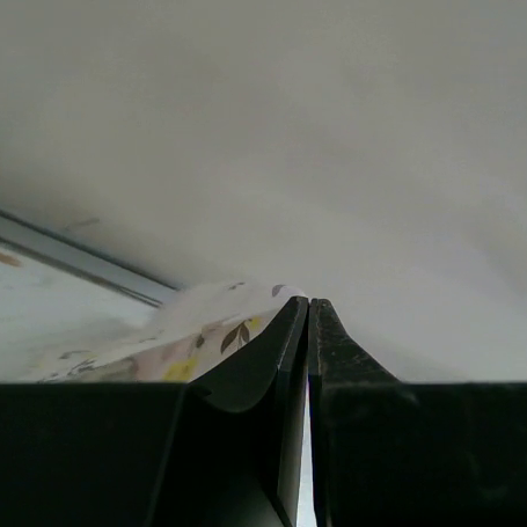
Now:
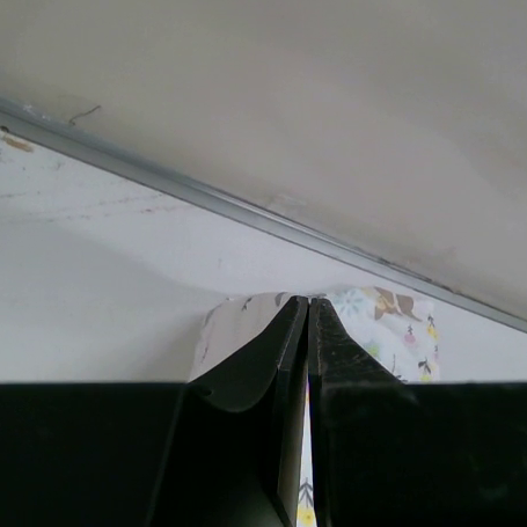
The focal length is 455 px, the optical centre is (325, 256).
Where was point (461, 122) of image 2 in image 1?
[486, 274]
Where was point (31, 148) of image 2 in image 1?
[19, 262]
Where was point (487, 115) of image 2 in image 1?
[514, 271]
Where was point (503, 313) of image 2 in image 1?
hidden
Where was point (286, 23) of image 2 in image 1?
[309, 174]
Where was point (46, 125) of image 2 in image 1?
[39, 231]
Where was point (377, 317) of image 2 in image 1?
hidden
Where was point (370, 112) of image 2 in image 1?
[389, 256]
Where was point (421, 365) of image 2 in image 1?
hidden
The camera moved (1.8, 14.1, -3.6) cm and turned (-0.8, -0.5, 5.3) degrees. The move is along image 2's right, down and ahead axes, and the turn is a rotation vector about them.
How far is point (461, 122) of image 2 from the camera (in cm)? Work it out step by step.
Match in image 1: (486, 274)
Lens distortion: small
Without the rotation = (486, 274) rotated by (0.8, 0.5, -5.3) degrees = (491, 253)
Parallax in y = 253 - 122 = 131 px
Pixels from centre = 253 - 256 = -3 px
Depth = (focal length × move down - pixels from centre × move ahead) / parallax = (455 × 14.1 - (-3) × (-3.6)) / 131 = (6415.5 - 10.8) / 131 = 6404.7 / 131 = 48.9 cm
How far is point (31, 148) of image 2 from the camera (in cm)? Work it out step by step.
Match in image 1: (19, 262)
Lens distortion: small
Without the rotation = (19, 262) rotated by (0.8, 0.5, -5.3) degrees = (26, 284)
Parallax in y = 284 - 148 = 136 px
Pixels from centre = 284 - 256 = 28 px
Depth = (focal length × move down - pixels from centre × move ahead) / parallax = (455 × 14.1 - 28 × (-3.6)) / 136 = (6415.5 - (-100.8)) / 136 = 6516.3 / 136 = 47.9 cm
